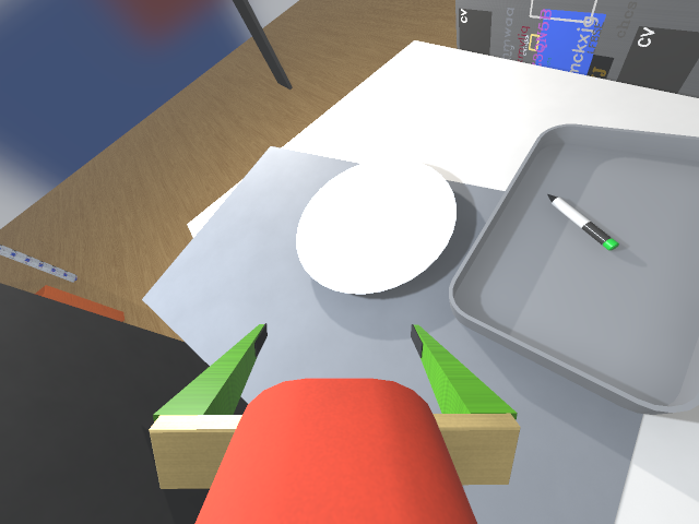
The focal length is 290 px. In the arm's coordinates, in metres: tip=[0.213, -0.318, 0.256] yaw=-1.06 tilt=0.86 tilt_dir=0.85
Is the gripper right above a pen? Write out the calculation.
Pen: pixel (584, 223)
Going straight down, the gripper lands at: (403, 380)
Offset right in the picture ≈ 0.209 m
Offset up in the picture ≈ 0.141 m
Picture right, in the arm's axes = (cos(yaw), sin(yaw)) = (cos(-1.06), sin(-1.06)) = (0.489, -0.872)
Picture up, in the arm's axes = (-sin(yaw), cos(yaw)) = (0.872, 0.489)
Move = offset right × picture right + offset up × picture up = 0.209 × (0.489, -0.872) + 0.141 × (0.872, 0.489) = (0.225, -0.113) m
New position = tip + move = (0.213, -0.318) + (0.225, -0.113) = (0.438, -0.431) m
Length of the move = √(0.225² + (-0.113)²) = 0.252 m
Lined up (within 0.02 m)? 0.252 ≥ 0.02, so no
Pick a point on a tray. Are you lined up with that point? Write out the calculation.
Tray: pixel (587, 284)
Going straight down, the gripper lands at: (403, 380)
Offset right in the picture ≈ 0.191 m
Offset up in the picture ≈ 0.077 m
Picture right, in the arm's axes = (cos(yaw), sin(yaw)) = (cos(-1.06), sin(-1.06)) = (0.489, -0.872)
Picture up, in the arm's axes = (-sin(yaw), cos(yaw)) = (0.872, 0.489)
Move = offset right × picture right + offset up × picture up = 0.191 × (0.489, -0.872) + 0.077 × (0.872, 0.489) = (0.161, -0.129) m
New position = tip + move = (0.213, -0.318) + (0.161, -0.129) = (0.374, -0.447) m
Length of the move = √(0.161² + (-0.129)²) = 0.206 m
Lined up (within 0.02 m)? 0.206 ≥ 0.02, so no
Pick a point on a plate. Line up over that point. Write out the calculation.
Plate: pixel (376, 226)
Going straight down, the gripper lands at: (403, 380)
Offset right in the picture ≈ -0.017 m
Offset up in the picture ≈ 0.205 m
Picture right, in the arm's axes = (cos(yaw), sin(yaw)) = (cos(-1.06), sin(-1.06)) = (0.489, -0.872)
Picture up, in the arm's axes = (-sin(yaw), cos(yaw)) = (0.872, 0.489)
Move = offset right × picture right + offset up × picture up = -0.017 × (0.489, -0.872) + 0.205 × (0.872, 0.489) = (0.170, 0.115) m
New position = tip + move = (0.213, -0.318) + (0.170, 0.115) = (0.383, -0.203) m
Length of the move = √(0.170² + 0.115²) = 0.205 m
Lined up before the move (within 0.02 m)? 0.205 ≥ 0.02, so no
